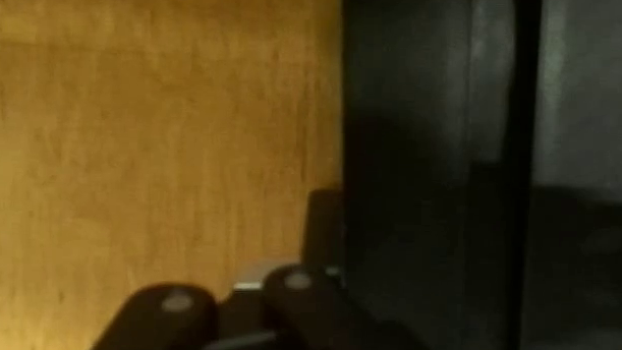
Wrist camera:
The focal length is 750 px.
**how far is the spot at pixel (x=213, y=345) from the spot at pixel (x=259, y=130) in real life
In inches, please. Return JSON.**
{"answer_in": 2.3}

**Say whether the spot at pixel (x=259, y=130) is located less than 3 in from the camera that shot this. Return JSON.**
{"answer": false}

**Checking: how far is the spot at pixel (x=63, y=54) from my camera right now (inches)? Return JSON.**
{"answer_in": 6.2}

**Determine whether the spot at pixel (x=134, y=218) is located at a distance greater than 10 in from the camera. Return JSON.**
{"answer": false}

